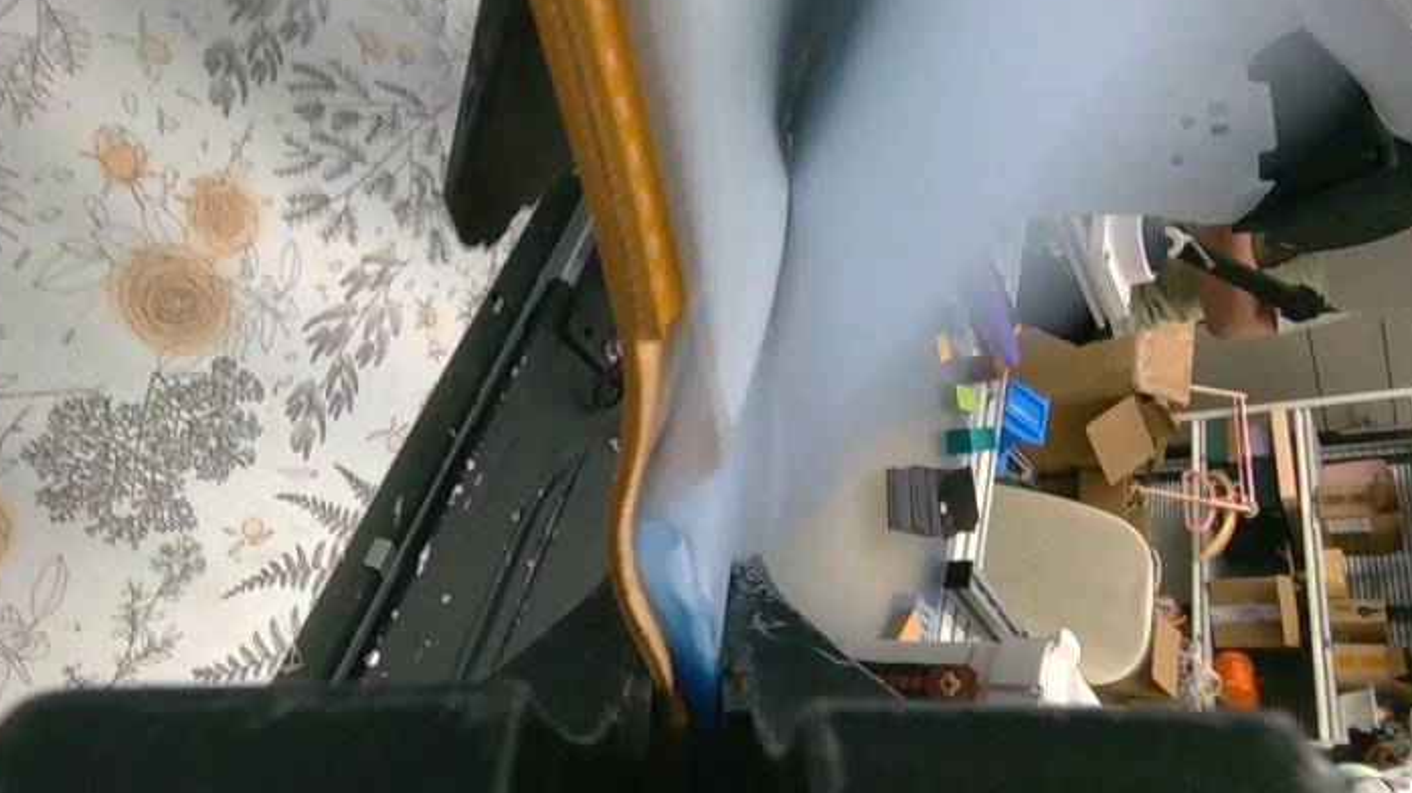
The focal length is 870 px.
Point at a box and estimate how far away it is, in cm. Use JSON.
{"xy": [1255, 603], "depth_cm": 364.7}
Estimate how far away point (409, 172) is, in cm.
41.6
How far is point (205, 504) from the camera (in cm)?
32.6
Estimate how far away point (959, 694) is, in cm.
55.8
